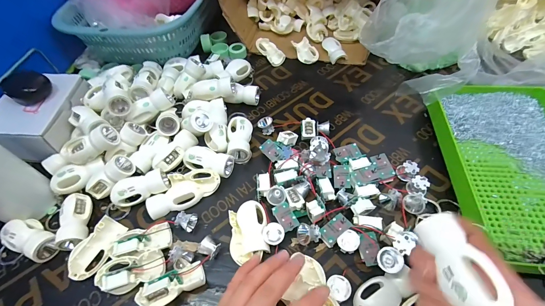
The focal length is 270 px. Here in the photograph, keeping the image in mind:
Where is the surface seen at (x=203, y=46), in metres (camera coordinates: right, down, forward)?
(-0.132, -0.202, 0.506)

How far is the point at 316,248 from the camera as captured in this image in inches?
11.69

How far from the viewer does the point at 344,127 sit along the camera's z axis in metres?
0.395

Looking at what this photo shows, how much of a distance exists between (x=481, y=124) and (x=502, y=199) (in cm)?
10.4

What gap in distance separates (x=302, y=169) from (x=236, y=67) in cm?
22.5

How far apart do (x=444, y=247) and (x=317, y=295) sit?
101mm

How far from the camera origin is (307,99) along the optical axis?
0.432m

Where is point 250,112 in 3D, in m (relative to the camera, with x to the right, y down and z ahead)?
(-0.035, -0.064, 0.425)

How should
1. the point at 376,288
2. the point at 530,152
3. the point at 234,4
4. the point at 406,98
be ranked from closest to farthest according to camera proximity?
1. the point at 376,288
2. the point at 530,152
3. the point at 406,98
4. the point at 234,4

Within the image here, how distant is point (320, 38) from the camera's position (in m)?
0.504

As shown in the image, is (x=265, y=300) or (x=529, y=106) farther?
(x=529, y=106)

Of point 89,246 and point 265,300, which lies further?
point 89,246

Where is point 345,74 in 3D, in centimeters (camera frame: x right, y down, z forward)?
(12.8, -13.8, 46.7)

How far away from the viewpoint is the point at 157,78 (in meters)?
0.438

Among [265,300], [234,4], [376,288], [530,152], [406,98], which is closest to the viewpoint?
[265,300]

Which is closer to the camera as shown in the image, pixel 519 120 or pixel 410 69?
pixel 519 120

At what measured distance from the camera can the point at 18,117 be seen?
35.3 cm

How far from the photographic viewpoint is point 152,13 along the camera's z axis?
483mm

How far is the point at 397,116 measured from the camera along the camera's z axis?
1.319ft

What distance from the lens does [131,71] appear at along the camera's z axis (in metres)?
0.432

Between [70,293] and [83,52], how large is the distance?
0.449 m

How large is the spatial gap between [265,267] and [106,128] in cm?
25.7

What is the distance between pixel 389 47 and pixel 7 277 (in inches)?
21.32
